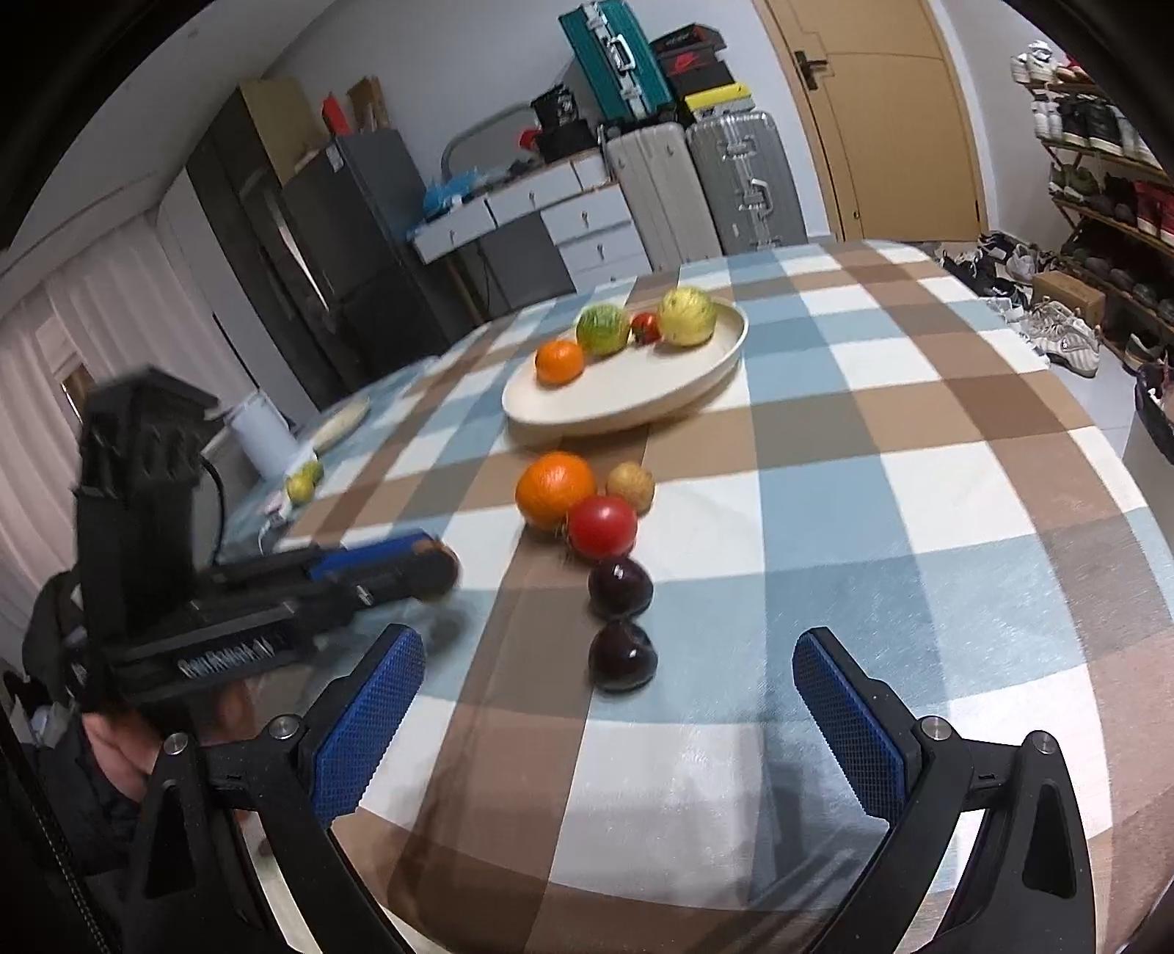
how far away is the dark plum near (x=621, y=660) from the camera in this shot 0.153 m
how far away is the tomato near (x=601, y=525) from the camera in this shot 0.201 m
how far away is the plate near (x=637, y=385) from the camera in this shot 0.330 m
